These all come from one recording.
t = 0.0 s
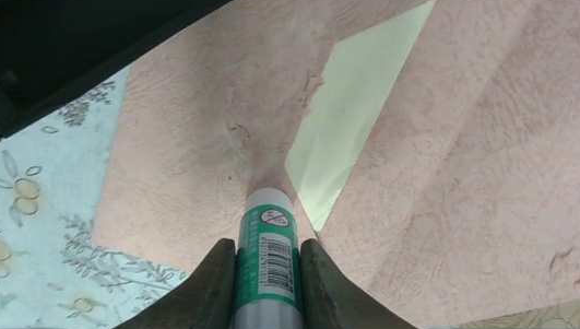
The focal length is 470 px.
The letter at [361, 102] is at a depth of 15.8 centimetres.
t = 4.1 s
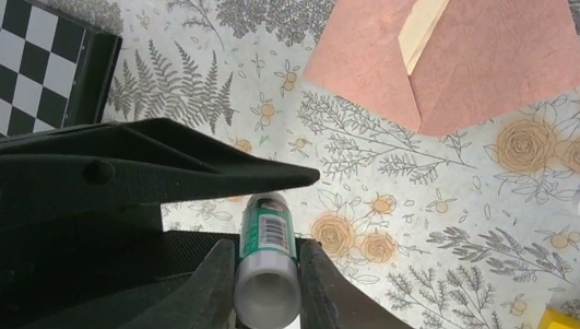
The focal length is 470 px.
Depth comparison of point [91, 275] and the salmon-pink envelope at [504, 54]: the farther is the salmon-pink envelope at [504, 54].
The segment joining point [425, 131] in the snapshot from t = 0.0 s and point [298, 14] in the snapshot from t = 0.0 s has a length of 5.7 centimetres.
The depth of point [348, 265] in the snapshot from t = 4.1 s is 42.5 centimetres.
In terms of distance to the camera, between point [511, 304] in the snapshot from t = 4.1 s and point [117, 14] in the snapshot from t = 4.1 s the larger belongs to point [117, 14] in the snapshot from t = 4.1 s.
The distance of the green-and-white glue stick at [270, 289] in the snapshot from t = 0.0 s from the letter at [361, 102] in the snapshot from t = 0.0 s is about 7.2 centimetres.
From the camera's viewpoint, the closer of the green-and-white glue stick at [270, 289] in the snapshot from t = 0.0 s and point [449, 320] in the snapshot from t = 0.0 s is the green-and-white glue stick at [270, 289] in the snapshot from t = 0.0 s.
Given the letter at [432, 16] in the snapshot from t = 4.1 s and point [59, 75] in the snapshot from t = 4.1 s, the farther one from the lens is point [59, 75] in the snapshot from t = 4.1 s.
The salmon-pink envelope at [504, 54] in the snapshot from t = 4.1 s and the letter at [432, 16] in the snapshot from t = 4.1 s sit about 6.2 centimetres from each other.
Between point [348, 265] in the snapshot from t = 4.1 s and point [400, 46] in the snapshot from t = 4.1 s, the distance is 19.2 centimetres.
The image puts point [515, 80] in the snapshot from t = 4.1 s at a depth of 35.3 centimetres.
